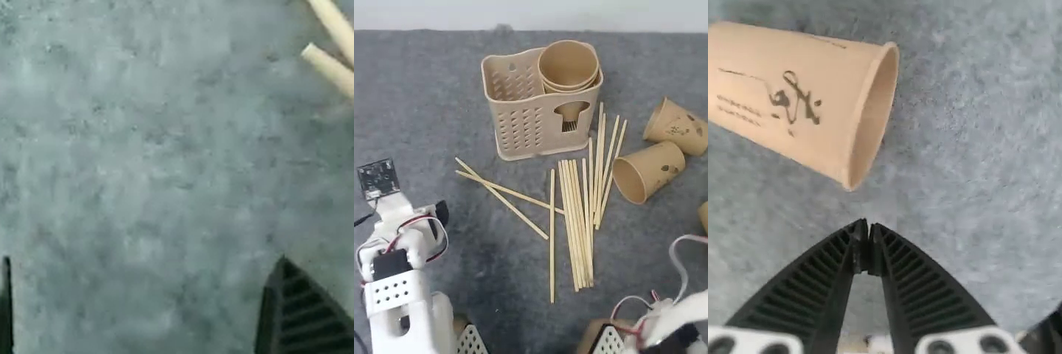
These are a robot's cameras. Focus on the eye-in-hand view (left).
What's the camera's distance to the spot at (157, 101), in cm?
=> 16.1
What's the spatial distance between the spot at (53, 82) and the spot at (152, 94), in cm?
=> 2.4
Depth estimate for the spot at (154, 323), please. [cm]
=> 15.3
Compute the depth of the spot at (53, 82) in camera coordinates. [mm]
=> 158
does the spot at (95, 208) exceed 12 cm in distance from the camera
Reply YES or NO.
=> YES.
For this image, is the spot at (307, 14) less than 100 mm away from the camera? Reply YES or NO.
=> NO.
